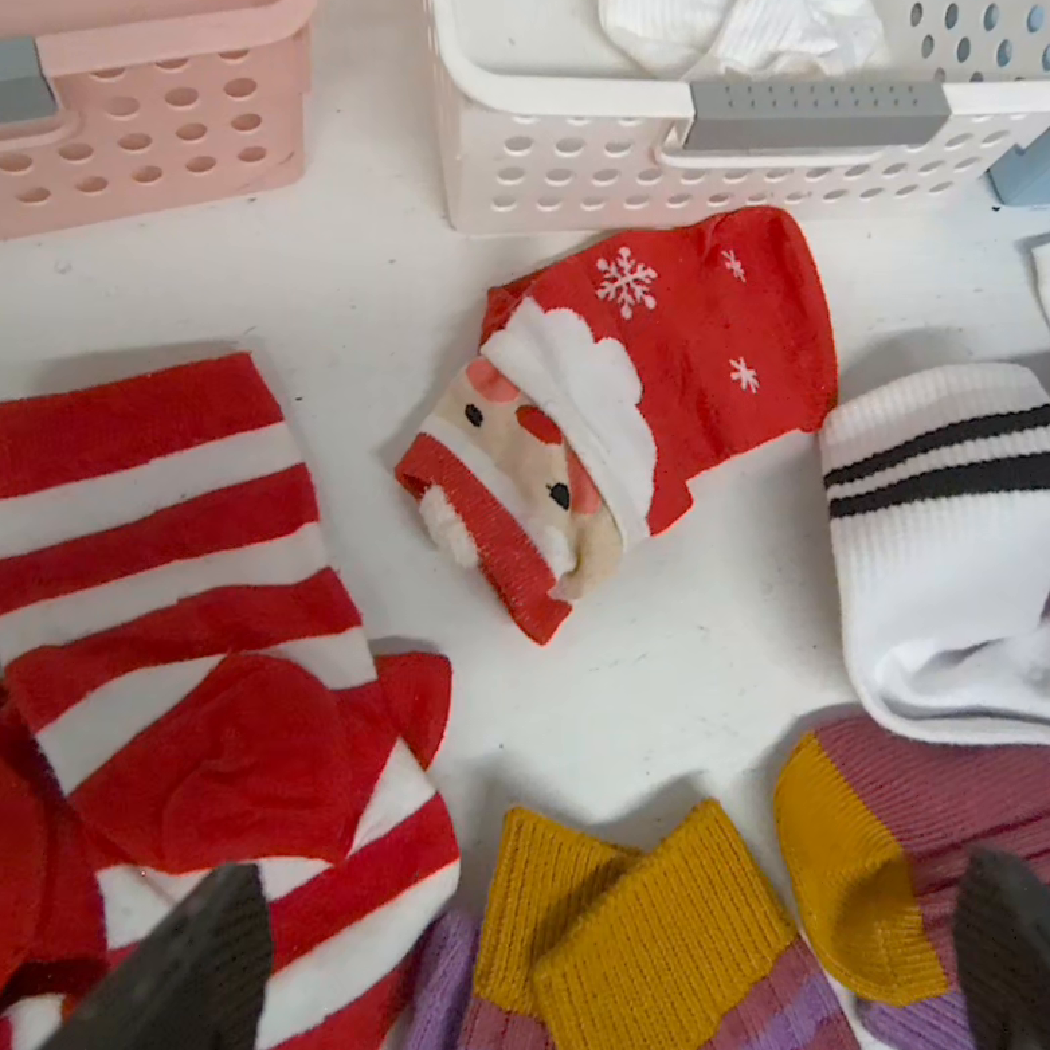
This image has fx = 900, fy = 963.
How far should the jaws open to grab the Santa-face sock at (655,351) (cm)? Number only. 7.5
